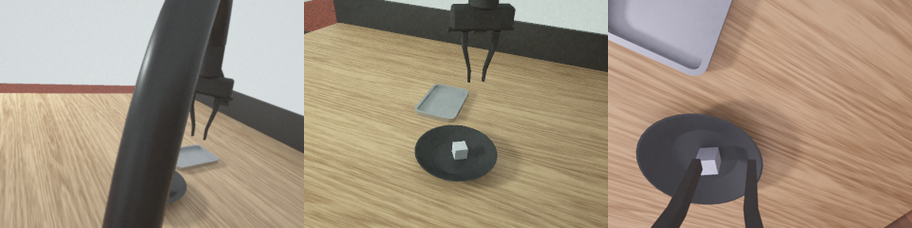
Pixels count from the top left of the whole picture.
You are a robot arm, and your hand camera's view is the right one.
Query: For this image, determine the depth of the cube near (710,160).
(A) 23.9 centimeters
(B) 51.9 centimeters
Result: A
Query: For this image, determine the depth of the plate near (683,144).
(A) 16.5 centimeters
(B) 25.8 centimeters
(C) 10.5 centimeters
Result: B
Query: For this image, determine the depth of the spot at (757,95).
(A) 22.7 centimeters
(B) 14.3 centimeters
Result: A
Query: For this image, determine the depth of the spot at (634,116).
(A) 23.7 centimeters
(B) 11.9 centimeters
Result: A
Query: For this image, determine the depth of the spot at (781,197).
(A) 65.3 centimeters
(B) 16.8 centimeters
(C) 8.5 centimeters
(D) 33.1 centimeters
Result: D
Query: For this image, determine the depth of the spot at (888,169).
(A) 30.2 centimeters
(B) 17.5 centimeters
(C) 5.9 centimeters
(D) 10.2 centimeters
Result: A
